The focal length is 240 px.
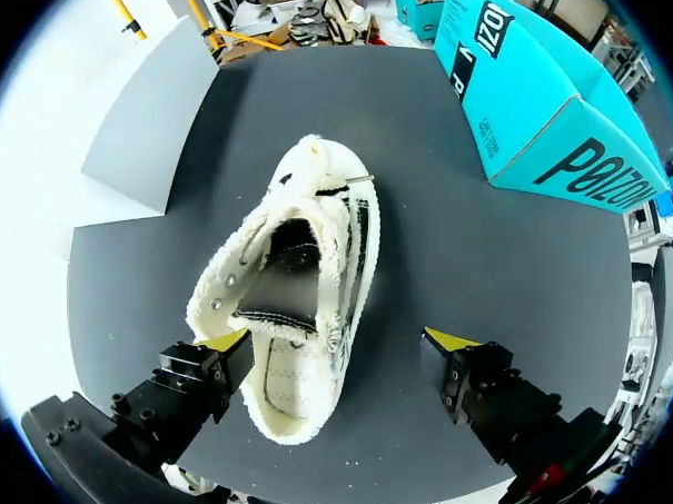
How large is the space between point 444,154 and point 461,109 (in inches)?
3.60

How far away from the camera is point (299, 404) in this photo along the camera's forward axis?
178 millimetres

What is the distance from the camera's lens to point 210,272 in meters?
0.12

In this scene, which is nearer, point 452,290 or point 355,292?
point 355,292

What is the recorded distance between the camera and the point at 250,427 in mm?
189

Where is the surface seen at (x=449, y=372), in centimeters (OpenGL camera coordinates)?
(4.5, -4.8, -7.7)

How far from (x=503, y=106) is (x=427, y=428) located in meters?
0.33

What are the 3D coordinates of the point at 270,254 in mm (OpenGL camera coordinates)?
(-44, -1, -154)

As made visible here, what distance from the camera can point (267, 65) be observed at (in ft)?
0.92

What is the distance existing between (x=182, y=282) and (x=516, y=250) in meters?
0.37

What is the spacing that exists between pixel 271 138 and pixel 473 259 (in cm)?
25.6

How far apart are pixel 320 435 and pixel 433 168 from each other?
299 millimetres

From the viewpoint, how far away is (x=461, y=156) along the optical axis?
223 millimetres

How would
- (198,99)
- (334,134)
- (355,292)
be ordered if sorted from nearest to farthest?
1. (355,292)
2. (334,134)
3. (198,99)

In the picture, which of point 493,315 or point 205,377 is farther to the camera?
point 493,315

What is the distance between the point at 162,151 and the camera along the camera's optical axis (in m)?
0.22

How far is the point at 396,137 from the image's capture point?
9.17 inches

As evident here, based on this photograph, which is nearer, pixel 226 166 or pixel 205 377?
pixel 205 377

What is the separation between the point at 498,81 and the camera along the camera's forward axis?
0.14 m

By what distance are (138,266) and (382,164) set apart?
33.4cm

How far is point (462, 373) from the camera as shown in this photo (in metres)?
0.07

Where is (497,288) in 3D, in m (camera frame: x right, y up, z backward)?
(0.162, -0.037, -0.194)

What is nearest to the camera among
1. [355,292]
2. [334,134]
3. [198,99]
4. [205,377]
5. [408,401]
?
[205,377]
